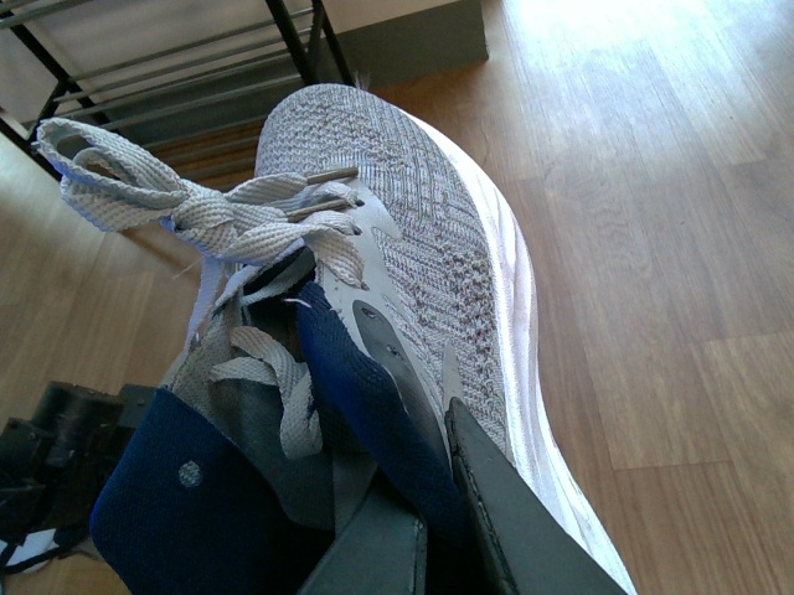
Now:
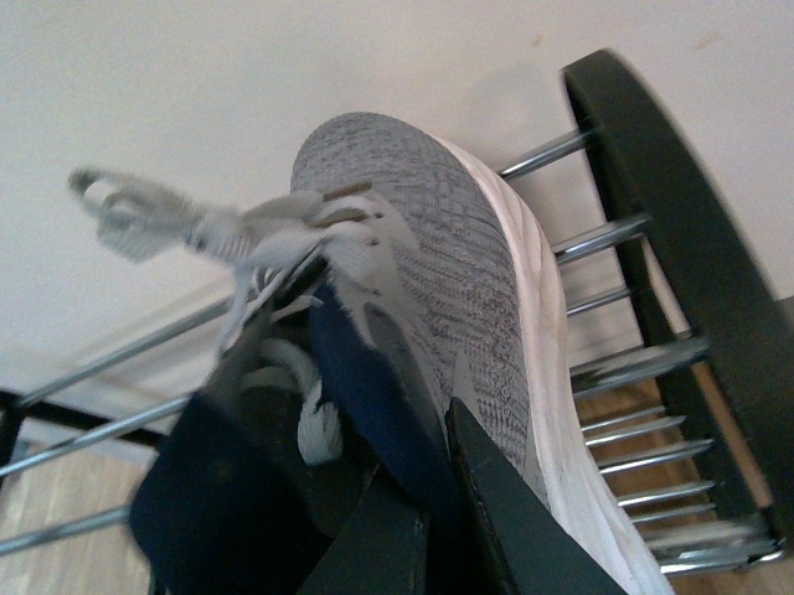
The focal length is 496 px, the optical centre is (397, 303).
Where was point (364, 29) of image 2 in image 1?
out of view
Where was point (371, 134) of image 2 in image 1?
moved
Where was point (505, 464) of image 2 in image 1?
on the gripper
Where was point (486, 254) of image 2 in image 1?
moved
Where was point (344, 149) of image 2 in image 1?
moved
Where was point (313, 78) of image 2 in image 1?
out of view
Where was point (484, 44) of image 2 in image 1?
out of view
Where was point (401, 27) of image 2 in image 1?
out of view
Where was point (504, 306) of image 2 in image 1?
moved
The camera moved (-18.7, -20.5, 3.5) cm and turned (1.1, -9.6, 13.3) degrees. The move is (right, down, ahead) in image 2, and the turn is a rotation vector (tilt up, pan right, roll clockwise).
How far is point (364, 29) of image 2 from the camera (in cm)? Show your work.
Match in image 1: out of view, so can't triangulate
Estimated depth ≈ 24.7 cm
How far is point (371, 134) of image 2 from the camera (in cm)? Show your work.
Match in image 1: it moved, so can't triangulate
Estimated depth ≈ 17.3 cm
